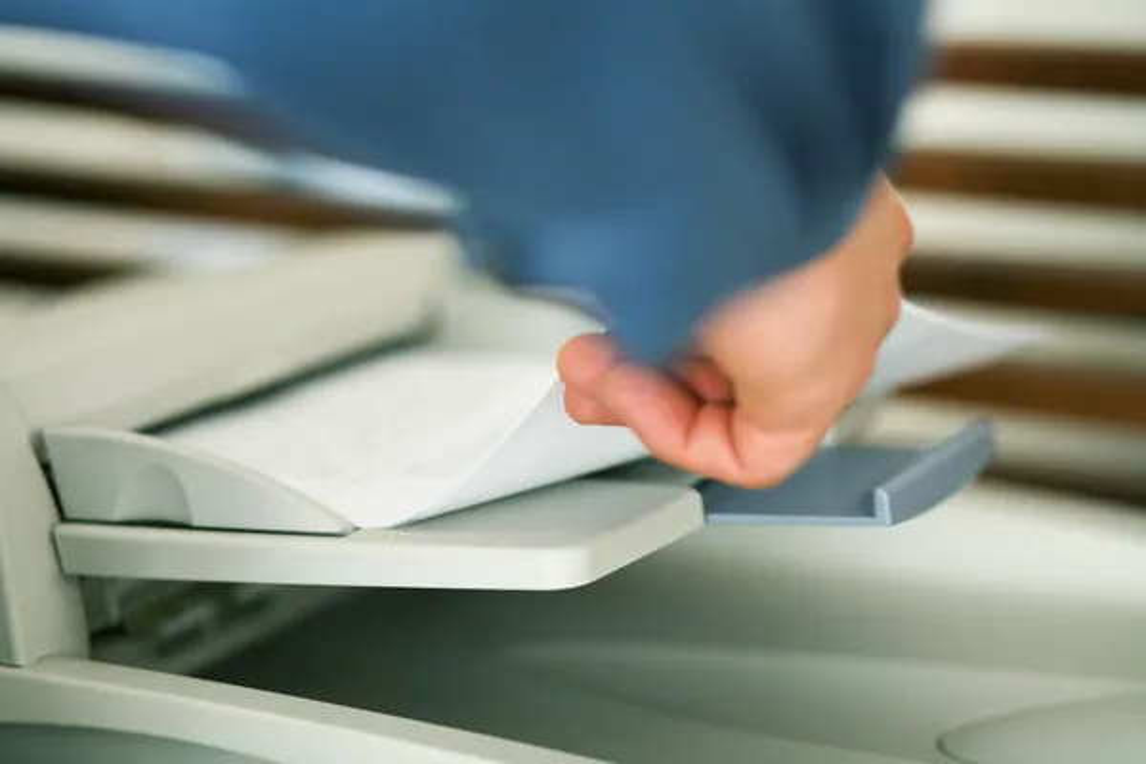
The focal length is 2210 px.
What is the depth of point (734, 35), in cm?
40.0
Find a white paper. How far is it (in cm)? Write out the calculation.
Position in the image: (480, 411)
Endpoints: (174, 442), (1030, 335)
Apparent size = √((1030 − 174)² + (442 − 335)²) = 863 px
True size ≈ 27.0 cm
Depth = focal length × true size / apparent size = 2210 × 27.0 / 863 = 69.1 cm
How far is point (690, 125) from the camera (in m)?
0.402
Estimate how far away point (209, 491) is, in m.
0.630
